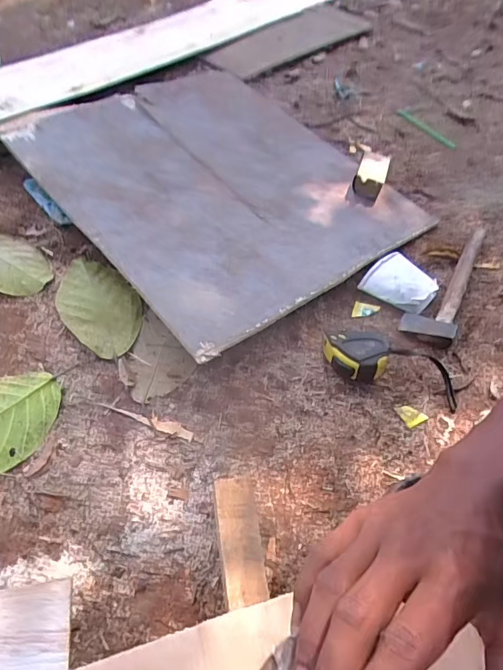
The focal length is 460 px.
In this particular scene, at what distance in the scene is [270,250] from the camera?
0.694 metres

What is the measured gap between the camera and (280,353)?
0.625m

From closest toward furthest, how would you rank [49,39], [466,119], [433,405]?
[433,405] < [466,119] < [49,39]

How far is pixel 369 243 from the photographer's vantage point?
28.86 inches

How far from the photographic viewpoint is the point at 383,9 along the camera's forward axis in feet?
4.912

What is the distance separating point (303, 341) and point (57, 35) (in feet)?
3.770

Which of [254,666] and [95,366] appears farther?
[95,366]

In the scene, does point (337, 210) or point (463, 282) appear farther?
point (337, 210)

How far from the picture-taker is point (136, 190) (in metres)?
0.753

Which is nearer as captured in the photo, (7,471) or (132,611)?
(132,611)

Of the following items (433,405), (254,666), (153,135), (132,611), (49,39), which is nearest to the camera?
(254,666)

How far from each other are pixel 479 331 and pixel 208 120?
25.64 inches

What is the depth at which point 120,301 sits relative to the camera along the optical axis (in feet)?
2.161

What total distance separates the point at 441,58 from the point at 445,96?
0.229 m

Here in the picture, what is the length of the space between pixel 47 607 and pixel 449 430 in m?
0.464

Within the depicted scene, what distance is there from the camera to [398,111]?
3.455 ft

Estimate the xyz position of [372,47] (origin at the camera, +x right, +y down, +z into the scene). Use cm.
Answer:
(31.6, -75.1, 122.7)

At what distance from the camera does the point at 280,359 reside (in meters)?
0.619

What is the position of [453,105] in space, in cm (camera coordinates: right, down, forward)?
(45.9, -52.3, 106.8)

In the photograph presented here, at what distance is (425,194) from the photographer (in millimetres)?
861

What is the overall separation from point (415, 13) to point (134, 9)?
862 millimetres

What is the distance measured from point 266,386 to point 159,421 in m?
0.141

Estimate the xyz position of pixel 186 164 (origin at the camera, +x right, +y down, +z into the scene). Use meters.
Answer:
(-0.114, -0.297, 0.809)
